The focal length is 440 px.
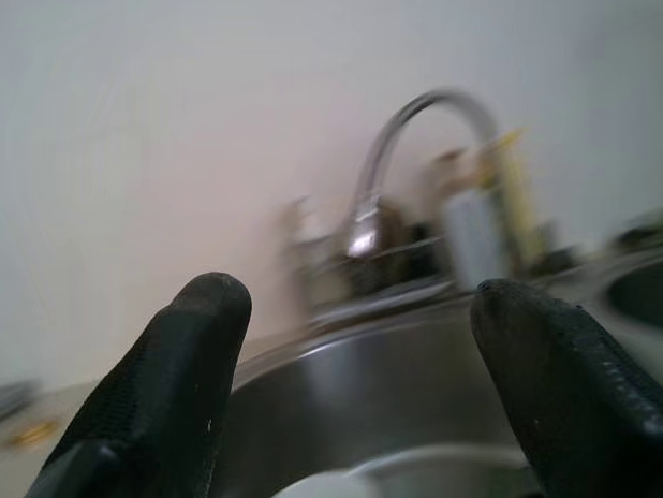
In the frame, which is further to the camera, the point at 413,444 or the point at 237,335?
the point at 413,444

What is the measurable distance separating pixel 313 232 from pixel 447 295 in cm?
20.1

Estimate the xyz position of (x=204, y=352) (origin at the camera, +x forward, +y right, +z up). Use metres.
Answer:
(0.071, -0.020, -0.017)

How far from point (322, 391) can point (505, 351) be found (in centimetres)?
46.1

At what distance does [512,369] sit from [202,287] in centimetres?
6.4

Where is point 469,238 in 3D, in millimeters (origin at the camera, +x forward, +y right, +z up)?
(588, 185, 13)

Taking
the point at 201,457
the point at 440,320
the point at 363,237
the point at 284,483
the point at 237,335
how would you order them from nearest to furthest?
the point at 201,457 → the point at 237,335 → the point at 363,237 → the point at 284,483 → the point at 440,320

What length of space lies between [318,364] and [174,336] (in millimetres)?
480

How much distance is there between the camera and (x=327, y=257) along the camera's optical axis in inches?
23.86

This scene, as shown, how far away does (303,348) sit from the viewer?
54.3 centimetres

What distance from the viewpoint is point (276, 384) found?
50.0 cm

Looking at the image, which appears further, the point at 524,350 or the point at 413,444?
the point at 413,444

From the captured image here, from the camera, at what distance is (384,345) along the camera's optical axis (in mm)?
550

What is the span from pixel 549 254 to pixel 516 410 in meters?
0.617

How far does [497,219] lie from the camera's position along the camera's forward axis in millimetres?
576

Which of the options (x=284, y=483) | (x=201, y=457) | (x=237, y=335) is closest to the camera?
(x=201, y=457)

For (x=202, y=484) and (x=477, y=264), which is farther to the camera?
(x=477, y=264)

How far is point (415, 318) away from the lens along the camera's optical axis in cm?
56.0

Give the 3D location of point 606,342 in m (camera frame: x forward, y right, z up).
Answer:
(0.066, 0.042, -0.014)

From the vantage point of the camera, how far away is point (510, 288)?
3.49 inches

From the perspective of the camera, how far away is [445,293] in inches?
23.39

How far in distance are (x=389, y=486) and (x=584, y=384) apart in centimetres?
47.8

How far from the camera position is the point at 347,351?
54.6cm
